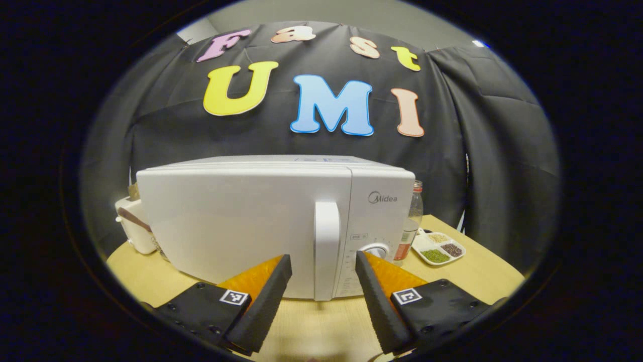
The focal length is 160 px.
- If you stretched a string from the vertical door handle at (326, 249) straight to the white divided dish at (438, 246), how long would it be?
- roughly 43.8cm
- Work out whether the white divided dish at (438, 246) or the microwave oven at (241, 221) is the more distant one.
- The white divided dish is deeper.
- For this image, determine the depth of pixel (435, 210).
- The depth is 78.2cm.
- Okay, the vertical door handle at (326, 249) versus pixel (340, 196): which one's closer to the camera?
- The vertical door handle at (326, 249) is in front.
- Which of these is closer to the viewer: pixel (249, 149) or pixel (276, 275)?
- Going with pixel (276, 275).
- Do you think pixel (439, 266) or pixel (338, 114) is closer to the camera?
- Closer: pixel (439, 266)
- Distance between pixel (249, 149) and the microwave oven at (241, 221) please
- I get 53.7cm.
